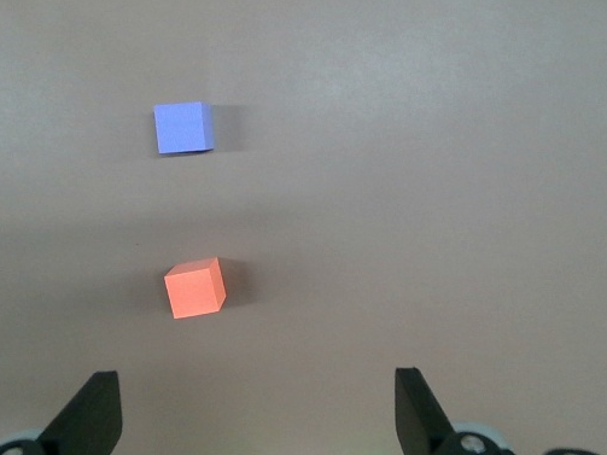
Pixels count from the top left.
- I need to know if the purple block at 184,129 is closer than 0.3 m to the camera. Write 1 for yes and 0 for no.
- 0
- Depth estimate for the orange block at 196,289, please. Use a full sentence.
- The depth of the orange block at 196,289 is 0.62 m.
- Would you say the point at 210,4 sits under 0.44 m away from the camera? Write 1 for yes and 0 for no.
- 0
